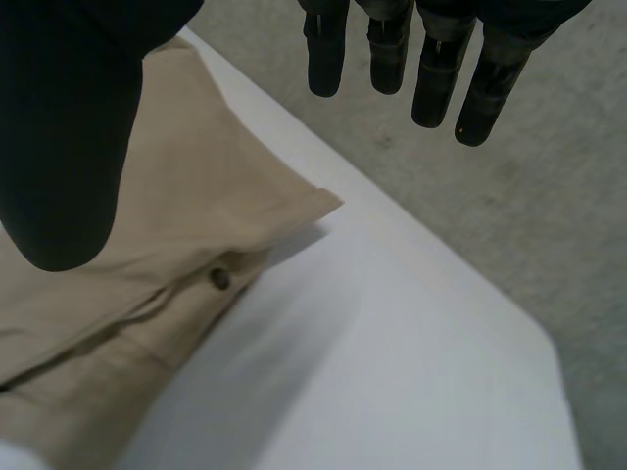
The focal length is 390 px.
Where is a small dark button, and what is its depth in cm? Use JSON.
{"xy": [220, 279], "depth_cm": 31.9}
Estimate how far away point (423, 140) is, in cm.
66.2
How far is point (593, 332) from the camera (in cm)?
63.8
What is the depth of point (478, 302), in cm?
59.7
